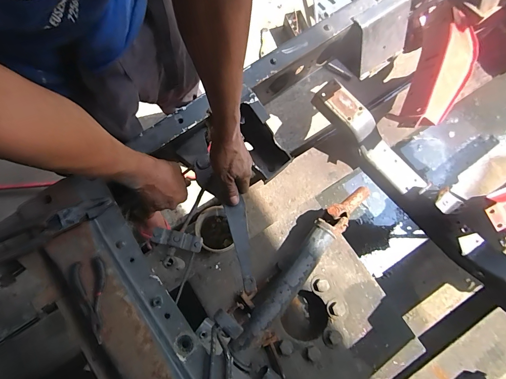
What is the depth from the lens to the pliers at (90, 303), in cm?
44.8
